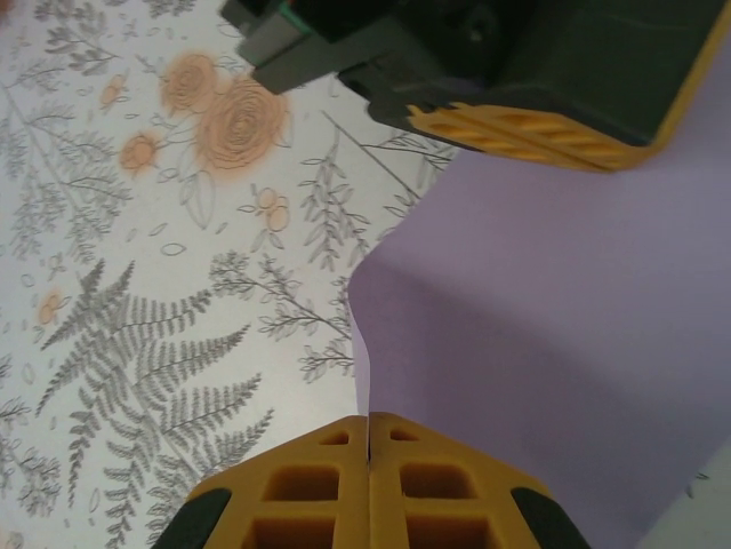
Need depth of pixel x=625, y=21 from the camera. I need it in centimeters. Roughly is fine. 7 cm.
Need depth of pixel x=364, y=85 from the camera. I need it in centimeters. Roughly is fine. 10 cm.
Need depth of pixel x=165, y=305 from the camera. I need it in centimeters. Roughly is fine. 18 cm.
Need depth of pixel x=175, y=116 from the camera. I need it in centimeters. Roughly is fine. 20 cm.
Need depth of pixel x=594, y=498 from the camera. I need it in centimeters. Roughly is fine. 11 cm.
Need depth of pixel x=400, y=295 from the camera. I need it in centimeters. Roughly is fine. 14 cm.
